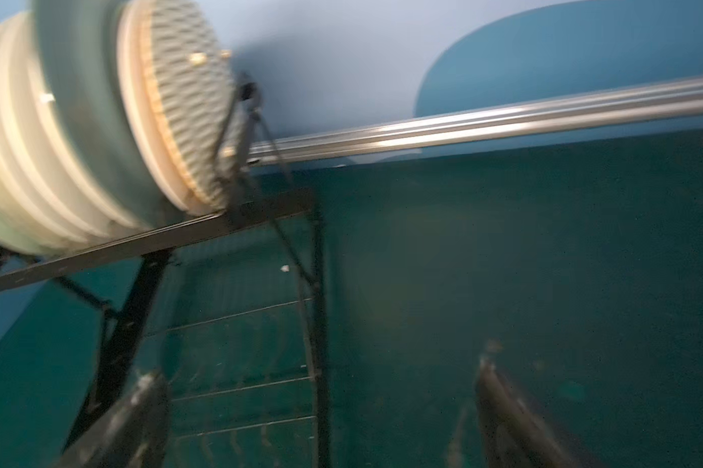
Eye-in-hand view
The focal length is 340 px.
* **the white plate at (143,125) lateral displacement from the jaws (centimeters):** 10.7 left
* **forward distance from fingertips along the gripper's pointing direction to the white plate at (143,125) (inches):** 6.1
